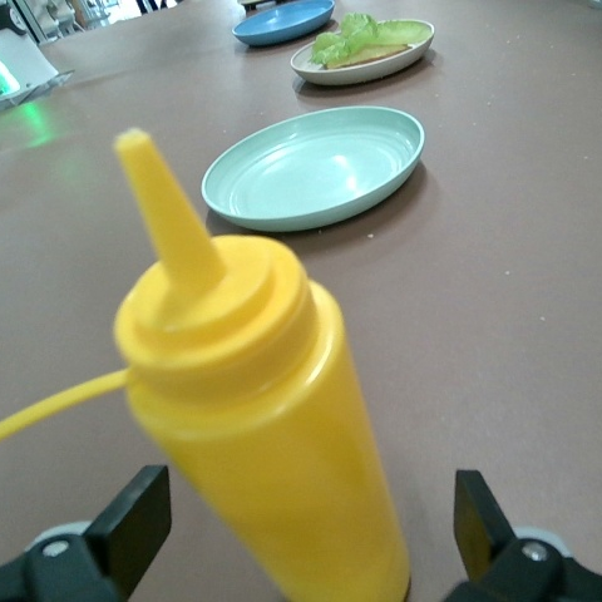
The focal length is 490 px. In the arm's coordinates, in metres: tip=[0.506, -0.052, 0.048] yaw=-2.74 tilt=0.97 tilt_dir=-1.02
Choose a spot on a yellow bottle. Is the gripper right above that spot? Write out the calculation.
Yellow bottle: pixel (243, 388)
Where the gripper would land: (352, 543)
Gap right in the picture ~ 0.012 m (as if seen from straight overhead; perspective puts the point's pixel left of the landing spot)
Gap up in the picture ~ -0.029 m (as if seen from straight overhead; perspective puts the point's pixel above the landing spot)
Picture right, in the arm's axes = (cos(yaw), sin(yaw)) = (cos(-2.74), sin(-2.74)) = (-0.920, -0.391)
Picture up, in the arm's axes = (-sin(yaw), cos(yaw)) = (0.391, -0.920)
Move = gap right * picture right + gap up * picture up = 0.012 * (-0.920, -0.391) + (-0.029) * (0.391, -0.920) = (-0.022, 0.022) m
Target = tip + move = (0.506, -0.052) + (-0.022, 0.022) = (0.484, -0.030) m
Length of the move = sqrt((-0.022)**2 + 0.022**2) = 0.031 m
Lined up (within 0.02 m)? 0.031 >= 0.02, so no
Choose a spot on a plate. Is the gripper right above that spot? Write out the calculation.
Plate: pixel (316, 168)
Where the gripper would land: (352, 543)
Gap right in the picture ~ -0.025 m
Gap up in the picture ~ 0.334 m
Picture right, in the arm's axes = (cos(yaw), sin(yaw)) = (cos(-2.74), sin(-2.74)) = (-0.920, -0.391)
Picture up, in the arm's axes = (-sin(yaw), cos(yaw)) = (0.391, -0.920)
Move = gap right * picture right + gap up * picture up = -0.025 * (-0.920, -0.391) + 0.334 * (0.391, -0.920) = (0.154, -0.298) m
Target = tip + move = (0.506, -0.052) + (0.154, -0.298) = (0.660, -0.350) m
Length of the move = sqrt(0.154**2 + (-0.298)**2) = 0.335 m
Lined up (within 0.02 m)? 0.335 >= 0.02, so no
